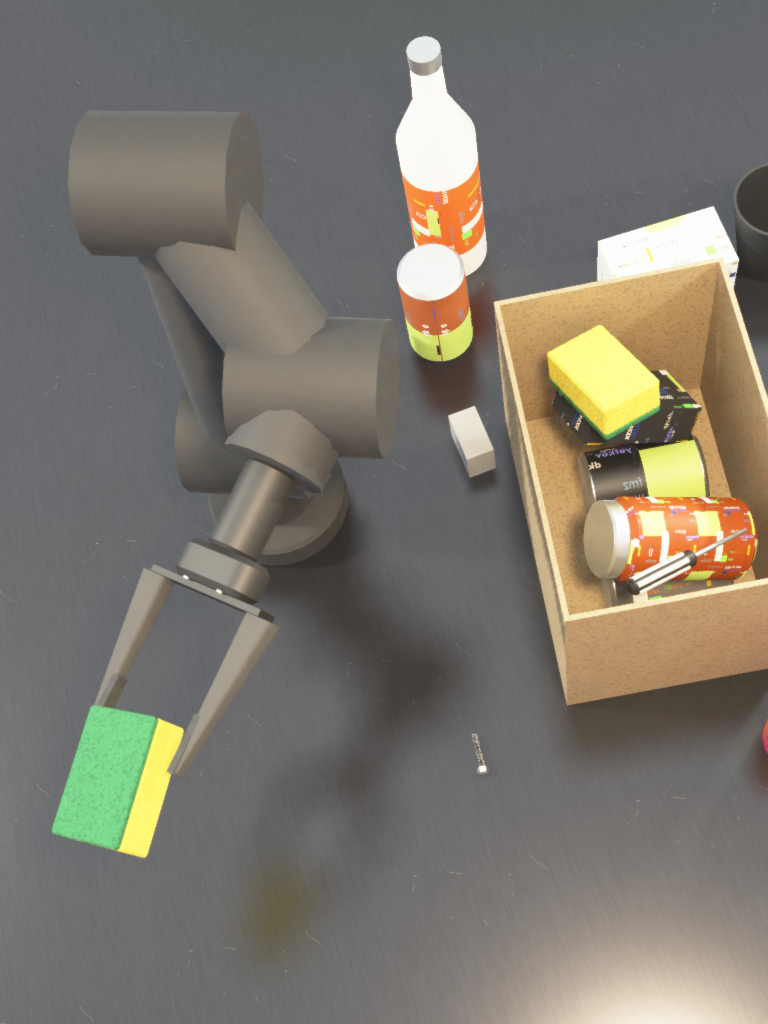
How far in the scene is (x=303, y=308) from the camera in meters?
1.008

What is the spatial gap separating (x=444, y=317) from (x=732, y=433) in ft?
0.984

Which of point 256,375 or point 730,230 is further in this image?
point 730,230

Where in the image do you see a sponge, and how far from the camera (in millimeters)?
(118,780), 973 millimeters

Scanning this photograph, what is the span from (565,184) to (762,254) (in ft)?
0.806

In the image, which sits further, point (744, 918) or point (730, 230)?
point (730, 230)

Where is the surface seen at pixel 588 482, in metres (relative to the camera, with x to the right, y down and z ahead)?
(0.188, -0.027, 1.289)

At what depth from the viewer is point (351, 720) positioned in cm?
129.9

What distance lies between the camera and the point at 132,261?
1553mm

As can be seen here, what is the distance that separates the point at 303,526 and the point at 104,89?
0.657 metres

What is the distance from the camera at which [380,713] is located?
4.259ft

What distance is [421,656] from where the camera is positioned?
51.83 inches

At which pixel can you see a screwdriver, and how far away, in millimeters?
(672,567), 1138 millimeters

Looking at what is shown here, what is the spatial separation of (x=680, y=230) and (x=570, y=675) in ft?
1.575

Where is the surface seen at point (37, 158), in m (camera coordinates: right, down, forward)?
(-0.405, -0.413, 1.634)

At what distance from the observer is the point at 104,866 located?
4.168 feet

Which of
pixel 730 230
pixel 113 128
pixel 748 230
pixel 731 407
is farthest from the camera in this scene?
pixel 730 230

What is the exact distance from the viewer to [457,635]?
1321mm

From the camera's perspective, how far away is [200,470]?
124.1 cm
